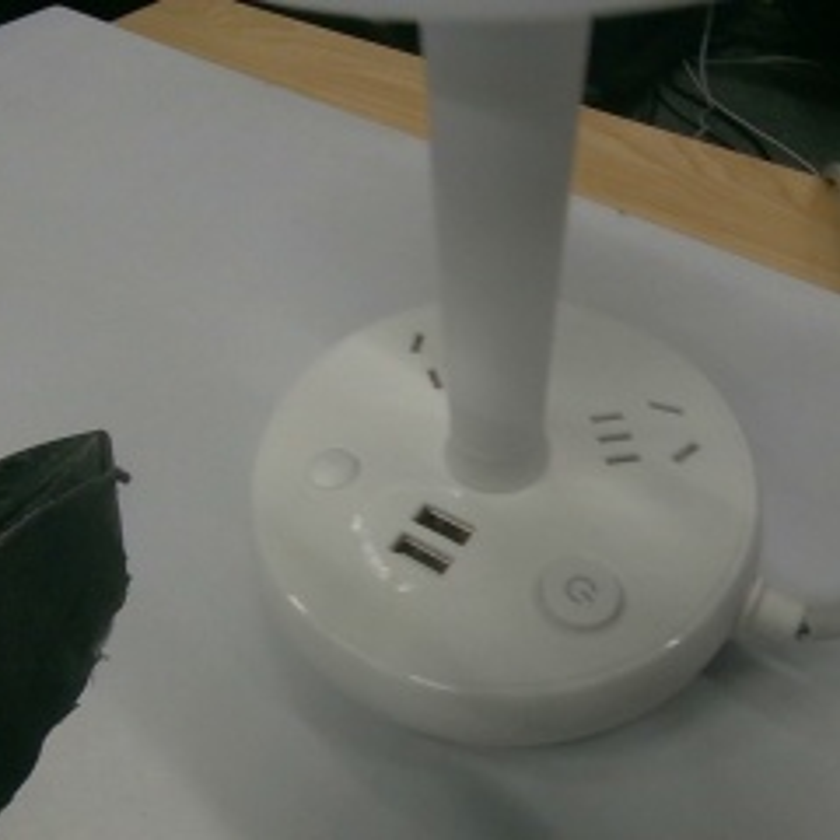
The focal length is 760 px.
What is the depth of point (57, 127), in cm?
36.3
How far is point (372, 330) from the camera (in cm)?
20.8
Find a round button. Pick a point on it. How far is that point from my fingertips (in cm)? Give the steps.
Where the fingertips would meet: at (472, 463), depth ≈ 11.2 cm
Round button: at (579, 593), depth ≈ 15.2 cm
Ahead = object depth − fingertip depth = 15.2 − 11.2 = 4.0 cm
Right of the fingertips ≈ 2.5 cm
Down from the fingertips ≈ 2.8 cm
Distance = √(ahead² + right² + down²) = √(4.0² + 2.5² + 2.8²) = 5.5 cm
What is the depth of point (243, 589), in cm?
19.2
